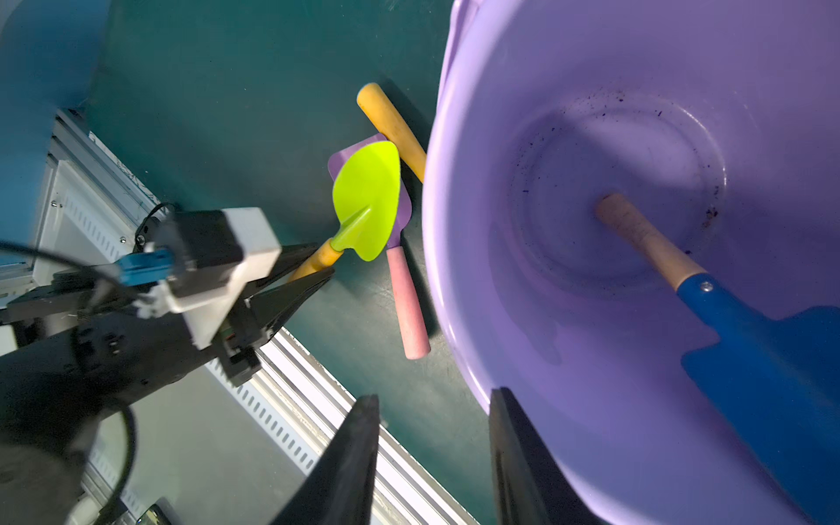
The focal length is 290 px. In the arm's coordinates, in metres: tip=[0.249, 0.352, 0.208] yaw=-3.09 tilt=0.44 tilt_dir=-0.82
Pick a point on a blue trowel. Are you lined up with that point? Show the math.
Blue trowel: at (749, 346)
Where the gripper would land: (481, 277)
Gap right in the image: about 0.126 m
Gap up in the image: about 0.008 m (measured parallel to the ground, though from here the point appears below the landing spot)
Image right, in the arm's axes = (cos(yaw), sin(yaw)) = (cos(-3.09), sin(-3.09)) = (-0.999, -0.052)
Image up, in the arm's axes = (-sin(yaw), cos(yaw)) = (0.052, -0.999)
Move = gap right * image right + gap up * image up = 0.126 * (-0.999, -0.052) + 0.008 * (0.052, -0.999) = (-0.125, -0.015) m
Target = tip + move = (0.249, 0.352) + (-0.125, -0.015) = (0.124, 0.337) m
Length of the move = sqrt((-0.125)^2 + (-0.015)^2) = 0.126 m
Lined up (within 0.02 m)? 0.126 >= 0.02, so no
